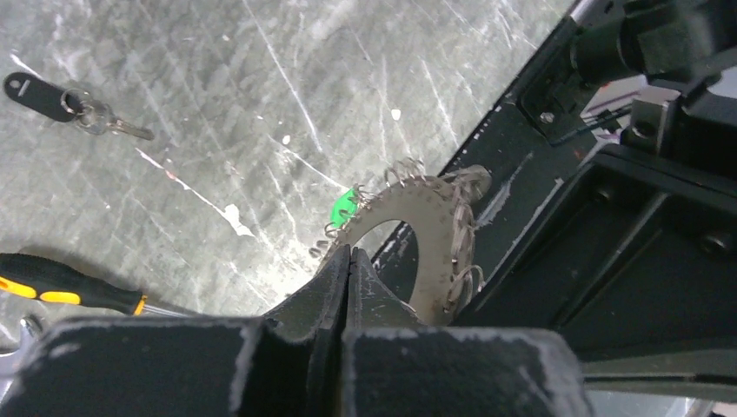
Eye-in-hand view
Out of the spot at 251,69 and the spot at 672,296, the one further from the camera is the spot at 251,69.
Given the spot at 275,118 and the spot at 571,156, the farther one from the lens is the spot at 571,156.
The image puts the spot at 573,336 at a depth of 103 mm.
